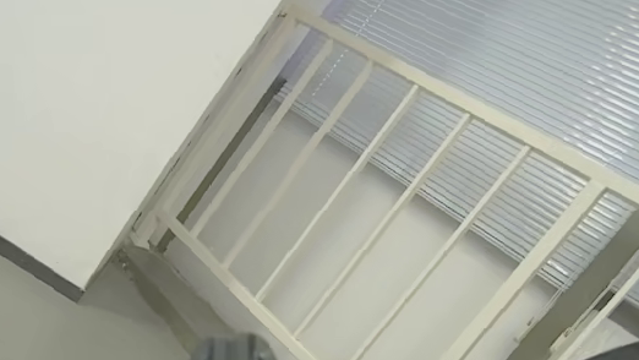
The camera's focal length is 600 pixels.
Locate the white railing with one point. [421, 223]
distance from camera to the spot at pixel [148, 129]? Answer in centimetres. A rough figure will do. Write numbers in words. One hundred thirty-six centimetres
